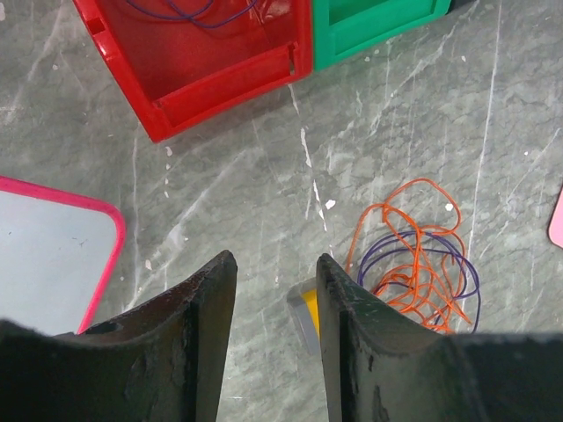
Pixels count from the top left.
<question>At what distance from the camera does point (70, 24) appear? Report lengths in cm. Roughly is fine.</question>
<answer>26 centimetres</answer>
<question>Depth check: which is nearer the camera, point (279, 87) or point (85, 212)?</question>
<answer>Point (85, 212)</answer>
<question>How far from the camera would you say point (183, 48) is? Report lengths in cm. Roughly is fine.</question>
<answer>27 centimetres</answer>
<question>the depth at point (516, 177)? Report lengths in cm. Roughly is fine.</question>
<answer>35 centimetres</answer>
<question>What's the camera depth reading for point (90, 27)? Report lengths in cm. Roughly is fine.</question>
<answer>19 centimetres</answer>
